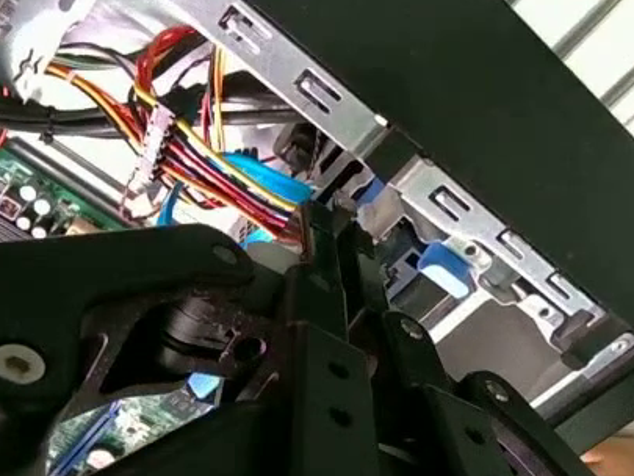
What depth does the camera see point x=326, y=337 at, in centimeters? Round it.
I'd say 10 centimeters.
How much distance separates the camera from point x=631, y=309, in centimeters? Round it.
Somewhere near 18 centimeters.
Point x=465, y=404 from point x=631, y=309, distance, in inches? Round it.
About 4 inches, straight-line.
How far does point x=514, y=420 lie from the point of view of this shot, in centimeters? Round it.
About 11 centimeters from the camera.
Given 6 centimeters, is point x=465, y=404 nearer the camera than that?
No.
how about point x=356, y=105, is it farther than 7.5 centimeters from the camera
Yes.
